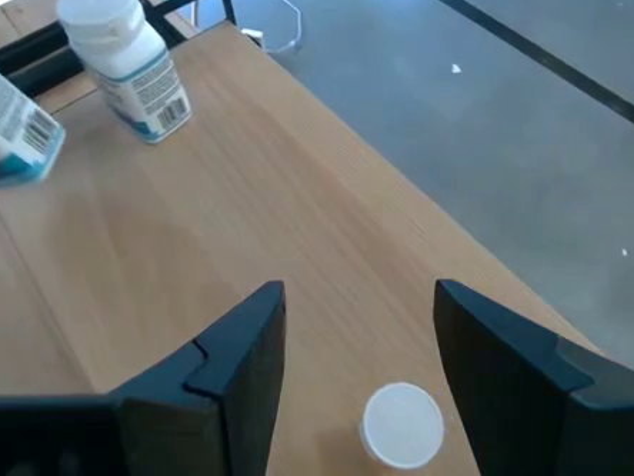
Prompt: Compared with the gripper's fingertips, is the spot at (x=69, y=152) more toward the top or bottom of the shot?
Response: Top.

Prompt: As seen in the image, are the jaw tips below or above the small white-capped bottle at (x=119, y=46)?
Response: Below.

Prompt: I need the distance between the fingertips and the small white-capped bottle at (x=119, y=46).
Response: 205 mm.

